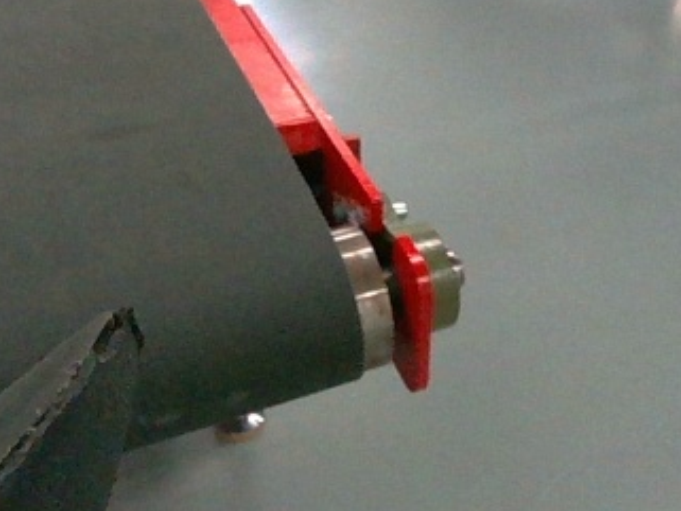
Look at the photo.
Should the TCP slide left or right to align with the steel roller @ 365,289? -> Left, as far as I can tell.
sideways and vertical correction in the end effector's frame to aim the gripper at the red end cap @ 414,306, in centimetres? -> To line the gripper up with the red end cap @ 414,306 in its own frame, it should move 0.5 centimetres left and 24.2 centimetres down.
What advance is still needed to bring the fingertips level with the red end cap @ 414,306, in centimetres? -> I'd say 28.3 centimetres.
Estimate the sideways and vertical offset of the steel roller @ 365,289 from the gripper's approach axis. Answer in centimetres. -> Move the gripper 3.2 centimetres left and 23.5 centimetres down.
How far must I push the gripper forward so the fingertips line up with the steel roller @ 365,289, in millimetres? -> 288 millimetres forward.
